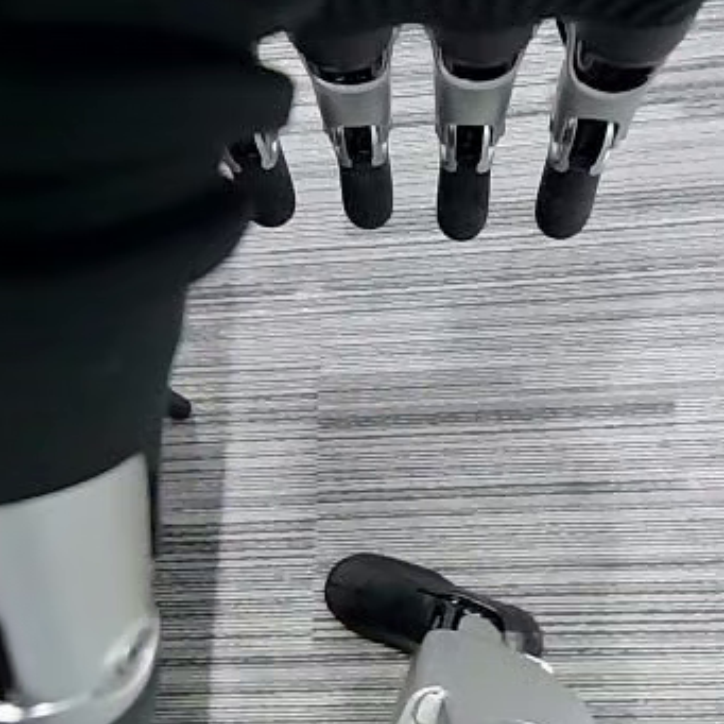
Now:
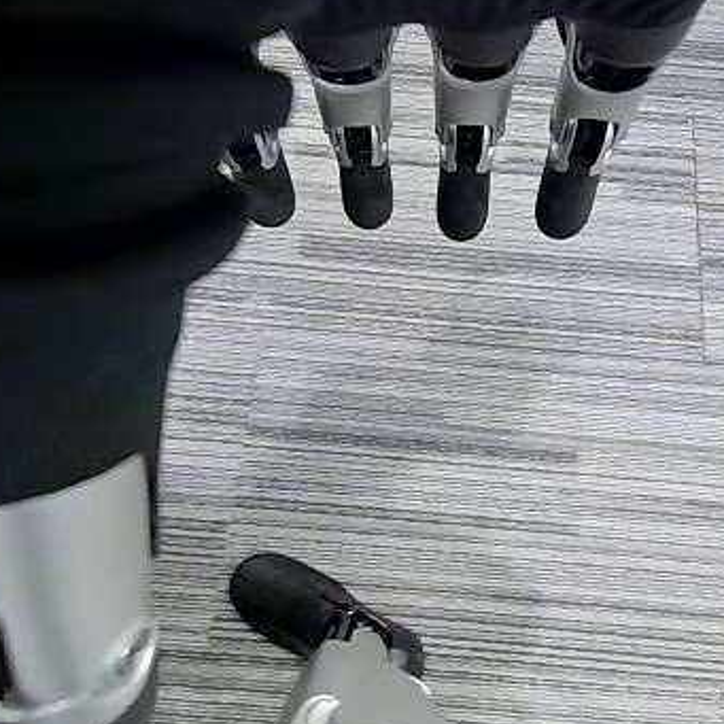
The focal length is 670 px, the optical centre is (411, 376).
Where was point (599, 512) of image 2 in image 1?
[708, 462]
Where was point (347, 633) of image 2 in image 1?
[453, 622]
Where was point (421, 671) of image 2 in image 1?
[540, 652]
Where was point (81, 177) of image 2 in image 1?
on the gripper
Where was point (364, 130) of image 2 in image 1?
on the gripper
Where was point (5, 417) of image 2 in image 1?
on the gripper
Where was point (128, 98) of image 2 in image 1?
on the gripper
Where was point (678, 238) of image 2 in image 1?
out of view
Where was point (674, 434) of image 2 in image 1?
out of view
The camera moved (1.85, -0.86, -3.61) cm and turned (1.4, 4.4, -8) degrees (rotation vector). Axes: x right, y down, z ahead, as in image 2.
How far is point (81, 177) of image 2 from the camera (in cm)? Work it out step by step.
Match in image 1: it moves with the camera, so can't triangulate
Depth by eye ≈ 4.9 cm
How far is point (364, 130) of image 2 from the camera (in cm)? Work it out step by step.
Match in image 1: it moves with the camera, so can't triangulate
Depth by eye ≈ 16.7 cm
